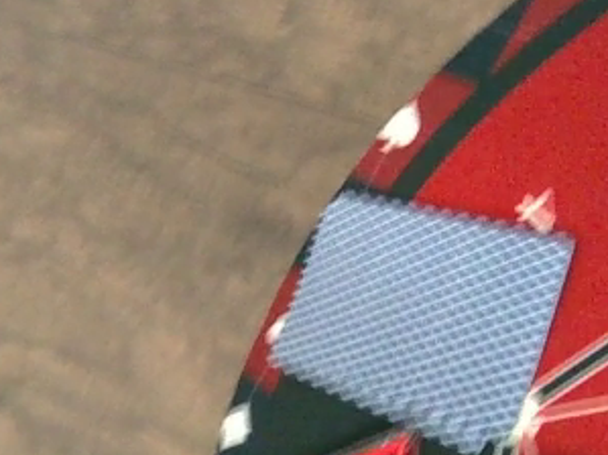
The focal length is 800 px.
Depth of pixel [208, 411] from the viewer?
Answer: 0.31 meters
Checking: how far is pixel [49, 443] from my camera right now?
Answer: 0.36 meters
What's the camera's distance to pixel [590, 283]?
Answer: 0.24 meters
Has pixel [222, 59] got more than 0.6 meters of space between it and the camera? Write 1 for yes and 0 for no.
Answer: 0
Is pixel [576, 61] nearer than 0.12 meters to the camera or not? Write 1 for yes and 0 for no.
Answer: 0
